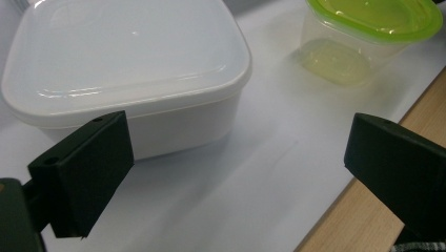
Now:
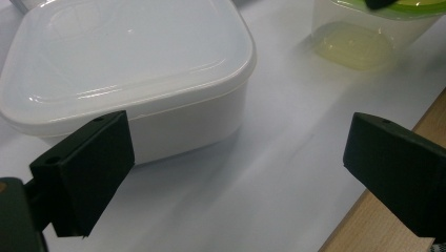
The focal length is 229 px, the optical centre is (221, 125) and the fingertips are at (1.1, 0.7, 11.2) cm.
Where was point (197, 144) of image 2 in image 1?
[190, 144]
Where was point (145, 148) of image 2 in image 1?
[142, 146]
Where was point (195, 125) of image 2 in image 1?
[190, 126]
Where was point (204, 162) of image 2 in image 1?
[196, 161]
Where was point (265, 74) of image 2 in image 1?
[255, 82]
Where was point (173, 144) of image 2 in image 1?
[168, 143]
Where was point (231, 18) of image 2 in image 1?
[229, 26]
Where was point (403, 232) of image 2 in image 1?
[371, 232]
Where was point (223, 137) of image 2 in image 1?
[215, 138]
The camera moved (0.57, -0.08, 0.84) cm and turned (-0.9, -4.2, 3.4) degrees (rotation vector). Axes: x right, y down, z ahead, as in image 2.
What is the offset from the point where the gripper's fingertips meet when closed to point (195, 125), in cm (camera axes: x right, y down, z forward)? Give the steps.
Match in image 1: (190, 126)
Lens distortion: small
Corrected for the turn = (190, 126) rotated by (0.9, 4.2, -3.4) degrees = (207, 124)
Shift in x = 207 - 195 = 12 px
Pixels from centre = 207 - 221 = -14 px
Depth = (focal length * move right - pixels from centre * move ahead) / shift = (229 * 0.57 - (-14) * 0.84) / 12 = (130.53 - (-11.76)) / 12 = 142.29 / 12 = 11.9 cm
Right of the camera = (x - centre x) * depth / focal length = (195 - 221) * 11.9 / 229 = -1.4 cm
Down from the camera = (y - centre y) * depth / focal length = (125 - 125) * 11.9 / 229 = 0.0 cm
From the fingertips = (right, down, depth) - fingertips = (-1.4, 0.0, 11.9) - (1.1, 0.7, 11.2) = (-2.5, -0.7, 0.7) cm
Between the fingers? maybe
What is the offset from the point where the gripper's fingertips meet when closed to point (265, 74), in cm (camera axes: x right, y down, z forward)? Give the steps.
Match in image 1: (255, 82)
Lens distortion: small
Corrected for the turn = (255, 82) rotated by (0.9, 4.2, -3.4) degrees = (270, 75)
Shift in x = 270 - 265 = 5 px, too small to triangulate
Depth ≈ 19.2 cm
Right of the camera = (x - centre x) * depth / focal length = (265 - 221) * 19.2 / 229 = 3.7 cm
Down from the camera = (y - centre y) * depth / focal length = (74 - 125) * 19.2 / 229 = -4.3 cm
From the fingertips = (right, down, depth) - fingertips = (3.7, -4.3, 19.2) - (1.1, 0.7, 11.2) = (2.6, -5.0, 8.0) cm
Between the fingers? no
